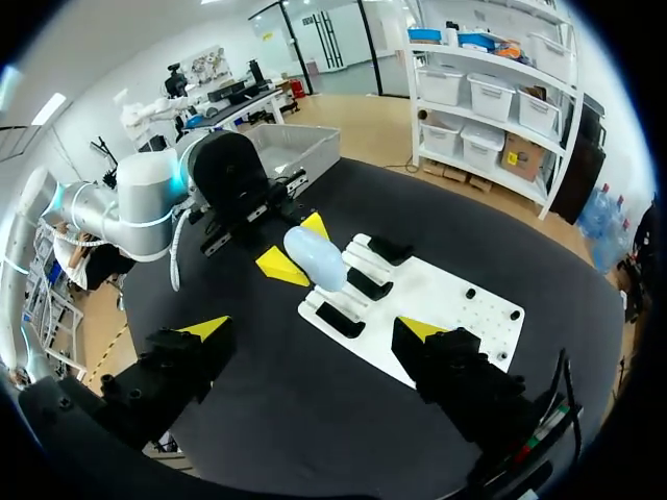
The camera sees the case at a depth of 149 mm.
At its longest, the case measures roughly 57 mm.
A gripper closing on the case needs an opening of about 27 mm.
